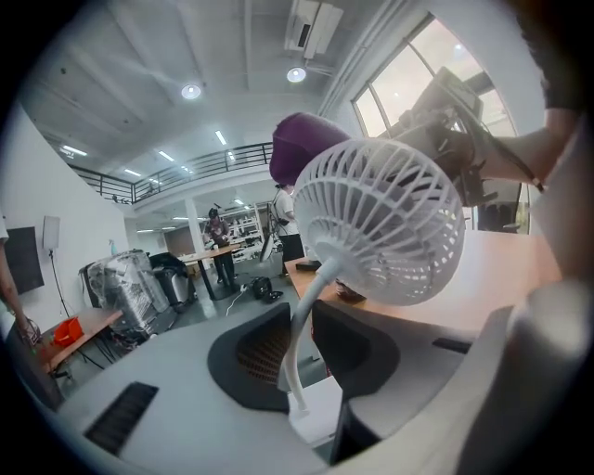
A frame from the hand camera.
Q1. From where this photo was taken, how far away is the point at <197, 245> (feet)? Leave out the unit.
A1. 12.3

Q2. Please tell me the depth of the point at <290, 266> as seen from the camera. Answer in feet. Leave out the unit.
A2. 2.2

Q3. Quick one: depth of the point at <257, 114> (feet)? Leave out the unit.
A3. 13.1

